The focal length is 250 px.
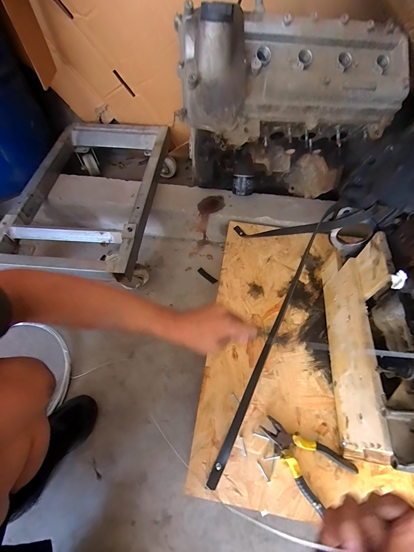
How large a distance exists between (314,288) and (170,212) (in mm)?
543

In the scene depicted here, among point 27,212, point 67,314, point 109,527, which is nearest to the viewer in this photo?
point 67,314

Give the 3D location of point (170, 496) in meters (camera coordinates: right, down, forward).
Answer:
(-0.086, 0.522, 0.581)

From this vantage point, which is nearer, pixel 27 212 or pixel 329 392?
pixel 329 392

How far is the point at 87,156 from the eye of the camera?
1.092m

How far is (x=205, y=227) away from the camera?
2.948 ft

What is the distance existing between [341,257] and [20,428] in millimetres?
679

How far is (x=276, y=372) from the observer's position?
1.963 feet

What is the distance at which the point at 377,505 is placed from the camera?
220 millimetres

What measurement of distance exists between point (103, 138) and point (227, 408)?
1.069 m

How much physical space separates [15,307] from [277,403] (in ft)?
1.782

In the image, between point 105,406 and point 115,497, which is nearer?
point 115,497

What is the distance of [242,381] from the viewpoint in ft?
1.926

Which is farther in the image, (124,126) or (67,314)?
(124,126)

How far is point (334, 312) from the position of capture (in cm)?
62.0

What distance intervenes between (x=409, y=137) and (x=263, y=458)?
0.640 meters

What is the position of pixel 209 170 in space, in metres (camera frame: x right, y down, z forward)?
(0.006, -0.318, 0.739)

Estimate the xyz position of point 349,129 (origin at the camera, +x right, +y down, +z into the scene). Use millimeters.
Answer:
(358, -366, 617)

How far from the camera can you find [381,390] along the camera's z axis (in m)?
0.421

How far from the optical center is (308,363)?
611 millimetres

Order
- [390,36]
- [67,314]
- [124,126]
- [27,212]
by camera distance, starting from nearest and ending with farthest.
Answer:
[67,314] → [390,36] → [27,212] → [124,126]

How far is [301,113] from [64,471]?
0.985 meters

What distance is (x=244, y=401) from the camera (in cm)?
51.7
